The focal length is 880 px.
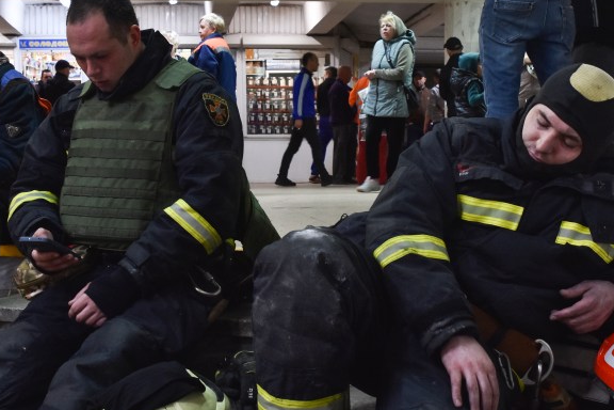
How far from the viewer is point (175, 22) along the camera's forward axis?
17095 millimetres

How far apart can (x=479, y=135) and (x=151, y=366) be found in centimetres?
108

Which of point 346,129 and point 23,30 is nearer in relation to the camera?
point 346,129

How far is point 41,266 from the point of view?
275cm

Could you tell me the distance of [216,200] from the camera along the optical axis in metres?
2.70

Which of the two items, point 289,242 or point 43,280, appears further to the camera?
point 43,280

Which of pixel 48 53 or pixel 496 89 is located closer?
pixel 496 89

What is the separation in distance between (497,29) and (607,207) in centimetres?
155

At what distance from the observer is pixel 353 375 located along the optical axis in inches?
90.1

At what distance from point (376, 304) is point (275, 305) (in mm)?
259

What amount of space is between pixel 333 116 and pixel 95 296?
1051 centimetres

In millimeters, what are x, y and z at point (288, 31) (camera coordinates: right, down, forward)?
(-362, -3359, 17351)

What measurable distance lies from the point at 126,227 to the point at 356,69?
53.9 ft

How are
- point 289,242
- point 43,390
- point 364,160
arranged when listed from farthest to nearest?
point 364,160 > point 43,390 > point 289,242

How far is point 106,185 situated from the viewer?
9.15ft

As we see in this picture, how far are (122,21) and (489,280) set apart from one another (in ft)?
4.67

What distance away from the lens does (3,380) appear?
2.52 m

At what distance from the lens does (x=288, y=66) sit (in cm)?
1729

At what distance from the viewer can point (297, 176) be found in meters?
16.9

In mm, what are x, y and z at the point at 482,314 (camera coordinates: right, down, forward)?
(456, 284, 2290)

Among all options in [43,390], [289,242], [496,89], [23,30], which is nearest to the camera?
[289,242]

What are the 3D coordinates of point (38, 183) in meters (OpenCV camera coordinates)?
(-0.90, -0.07, 2.97)

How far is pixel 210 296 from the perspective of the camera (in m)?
2.75
